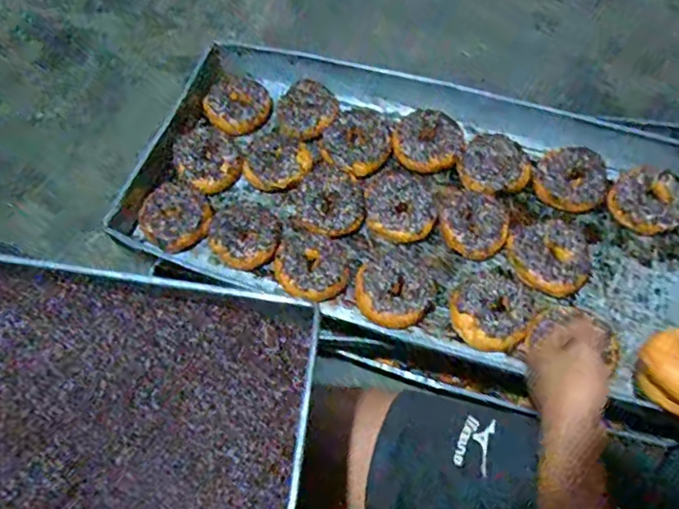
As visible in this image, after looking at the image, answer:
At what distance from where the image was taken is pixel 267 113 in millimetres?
898

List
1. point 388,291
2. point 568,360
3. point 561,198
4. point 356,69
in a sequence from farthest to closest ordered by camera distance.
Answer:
point 356,69
point 561,198
point 388,291
point 568,360

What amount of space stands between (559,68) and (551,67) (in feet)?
0.044

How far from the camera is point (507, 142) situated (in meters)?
0.831

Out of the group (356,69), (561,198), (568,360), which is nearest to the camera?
(568,360)

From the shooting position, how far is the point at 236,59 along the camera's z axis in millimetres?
908

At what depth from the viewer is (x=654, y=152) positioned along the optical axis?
2.670ft

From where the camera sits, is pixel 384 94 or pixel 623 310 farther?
pixel 384 94

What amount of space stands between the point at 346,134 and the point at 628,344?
0.470 metres

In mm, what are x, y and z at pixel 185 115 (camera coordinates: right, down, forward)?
(-230, -208, 863)

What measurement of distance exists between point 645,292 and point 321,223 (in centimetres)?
43.5

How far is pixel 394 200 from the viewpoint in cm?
80.5

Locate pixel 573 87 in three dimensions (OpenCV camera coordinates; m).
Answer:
(0.371, -0.265, 0.916)

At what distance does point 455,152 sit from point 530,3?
0.884 feet

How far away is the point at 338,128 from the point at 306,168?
0.082m

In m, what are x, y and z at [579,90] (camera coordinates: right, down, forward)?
(0.376, -0.256, 0.905)

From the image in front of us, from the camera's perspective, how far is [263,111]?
89.6cm

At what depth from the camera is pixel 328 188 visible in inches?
31.90

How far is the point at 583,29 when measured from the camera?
836mm

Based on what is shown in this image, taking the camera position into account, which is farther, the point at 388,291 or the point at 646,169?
the point at 646,169

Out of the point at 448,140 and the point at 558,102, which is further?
the point at 558,102

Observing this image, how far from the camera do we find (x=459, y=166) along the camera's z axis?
0.823 meters

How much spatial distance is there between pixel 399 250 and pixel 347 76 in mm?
310
